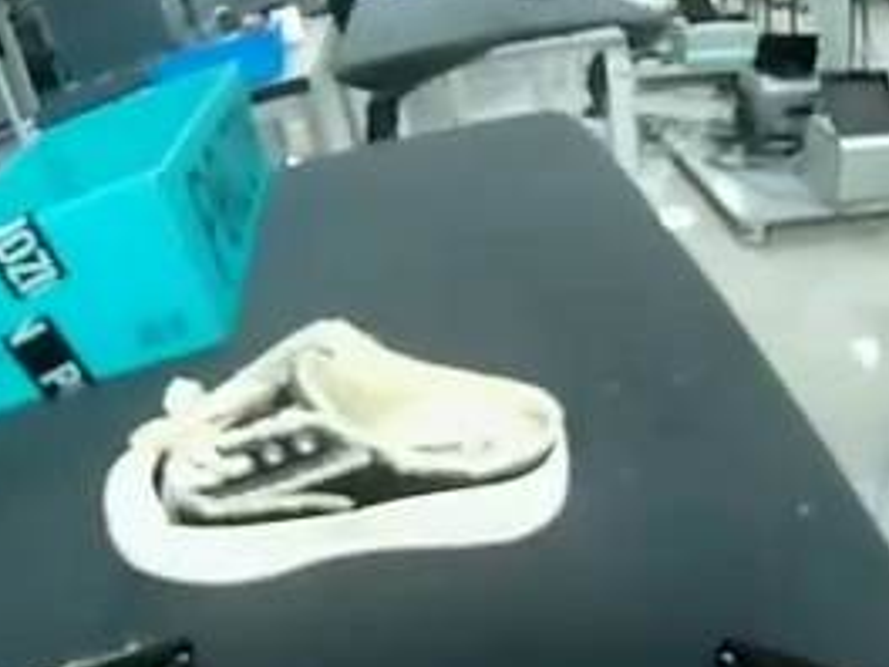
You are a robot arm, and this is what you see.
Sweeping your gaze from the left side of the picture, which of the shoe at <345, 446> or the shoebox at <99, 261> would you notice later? The shoe.
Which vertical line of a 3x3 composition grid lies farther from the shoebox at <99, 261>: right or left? Right.
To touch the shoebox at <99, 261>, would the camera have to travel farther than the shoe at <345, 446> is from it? Yes.
